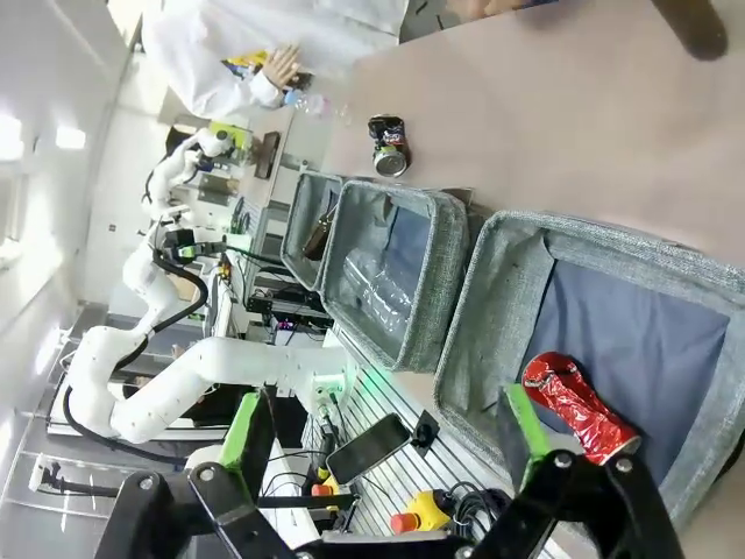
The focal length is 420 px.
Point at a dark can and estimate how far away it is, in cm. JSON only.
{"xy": [391, 156], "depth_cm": 70.1}
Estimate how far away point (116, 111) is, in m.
4.553
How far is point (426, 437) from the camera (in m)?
0.774
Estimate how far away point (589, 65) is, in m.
0.395
